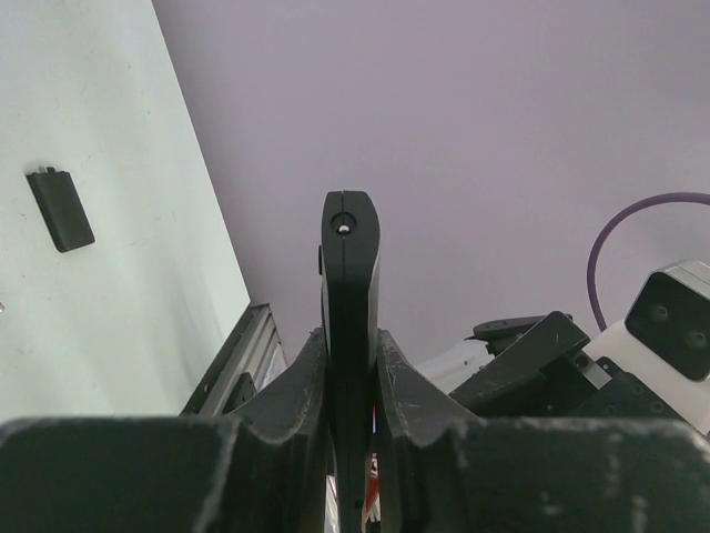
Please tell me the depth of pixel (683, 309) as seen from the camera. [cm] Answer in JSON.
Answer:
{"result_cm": 19.4}
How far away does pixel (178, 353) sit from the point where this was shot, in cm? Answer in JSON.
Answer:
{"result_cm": 44.1}
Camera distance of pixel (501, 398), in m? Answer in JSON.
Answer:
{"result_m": 0.206}
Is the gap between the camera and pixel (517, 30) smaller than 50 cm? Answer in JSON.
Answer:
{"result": false}
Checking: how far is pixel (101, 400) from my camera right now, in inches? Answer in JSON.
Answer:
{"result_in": 12.4}
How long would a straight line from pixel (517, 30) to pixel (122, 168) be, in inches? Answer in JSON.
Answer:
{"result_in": 22.6}
